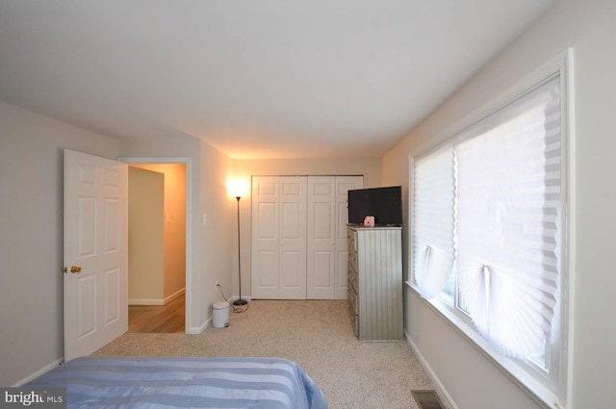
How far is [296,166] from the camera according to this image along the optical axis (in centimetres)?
447

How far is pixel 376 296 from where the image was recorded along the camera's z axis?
3.05 meters

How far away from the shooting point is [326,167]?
175 inches

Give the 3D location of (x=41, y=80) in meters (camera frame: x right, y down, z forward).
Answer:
(-1.84, -0.86, 1.77)

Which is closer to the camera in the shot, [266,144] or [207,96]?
[207,96]

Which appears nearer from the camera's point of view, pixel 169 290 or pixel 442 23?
pixel 442 23

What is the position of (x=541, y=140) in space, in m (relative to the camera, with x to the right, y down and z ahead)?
(1.09, -0.30, 1.20)

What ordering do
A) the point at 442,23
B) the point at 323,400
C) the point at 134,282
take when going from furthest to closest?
the point at 134,282, the point at 323,400, the point at 442,23

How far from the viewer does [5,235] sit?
209 cm

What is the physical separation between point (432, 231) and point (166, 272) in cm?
419

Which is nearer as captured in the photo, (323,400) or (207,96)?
(323,400)

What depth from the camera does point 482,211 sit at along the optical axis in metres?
1.62

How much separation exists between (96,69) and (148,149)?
1788 mm

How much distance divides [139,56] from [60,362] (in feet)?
9.72

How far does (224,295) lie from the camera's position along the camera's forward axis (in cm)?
404

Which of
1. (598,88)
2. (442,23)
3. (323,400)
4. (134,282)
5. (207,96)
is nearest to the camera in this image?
(598,88)

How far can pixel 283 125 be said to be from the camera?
271cm

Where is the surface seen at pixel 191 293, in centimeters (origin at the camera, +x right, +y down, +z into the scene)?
(-146, 111, 321)

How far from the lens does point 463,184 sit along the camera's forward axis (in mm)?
1875

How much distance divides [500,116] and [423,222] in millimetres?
1376

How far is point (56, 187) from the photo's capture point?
2.52m

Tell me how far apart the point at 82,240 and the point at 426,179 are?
3608 mm

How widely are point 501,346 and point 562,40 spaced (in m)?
1.47
